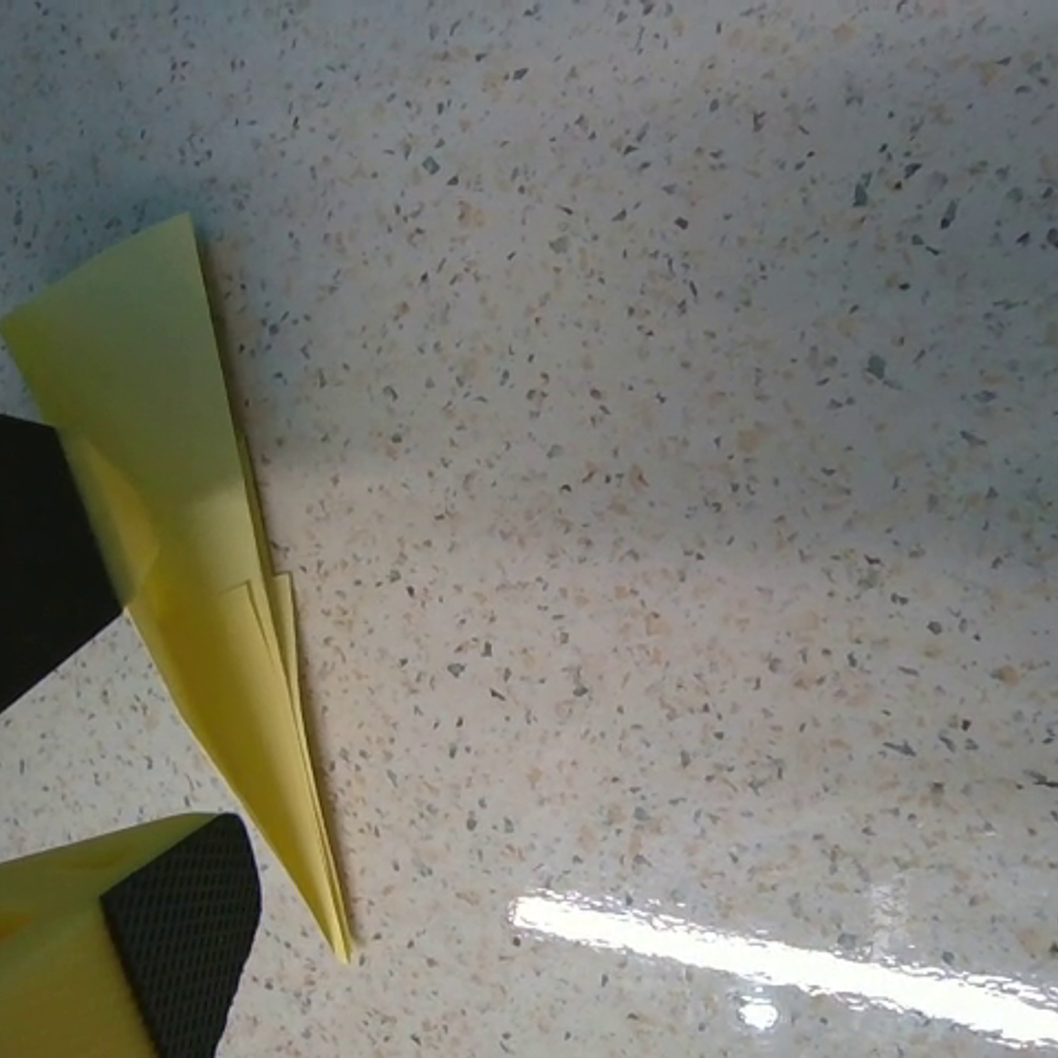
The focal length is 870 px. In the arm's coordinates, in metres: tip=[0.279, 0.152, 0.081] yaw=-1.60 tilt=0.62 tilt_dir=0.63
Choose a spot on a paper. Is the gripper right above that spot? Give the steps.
Paper: at (113, 342)
Spot straight below the gripper: (824, 727)
Error right in the picture ≈ -0.188 m
Error up in the picture ≈ 0.091 m
Picture right, in the arm's axes = (cos(yaw), sin(yaw)) = (cos(-1.60), sin(-1.60)) = (-0.029, -1.000)
Picture up, in the arm's axes = (-sin(yaw), cos(yaw)) = (1.000, -0.029)
Move = error right × picture right + error up × picture up = -0.188 × (-0.029, -1.000) + 0.091 × (1.000, -0.029) = (0.096, 0.185) m
Target = tip + move = (0.279, 0.152) + (0.096, 0.185) = (0.375, 0.337) m
Length of the move = √(0.096² + 0.185²) = 0.208 m
Lined up (within 0.02 m)? 0.208 ≥ 0.02, so no
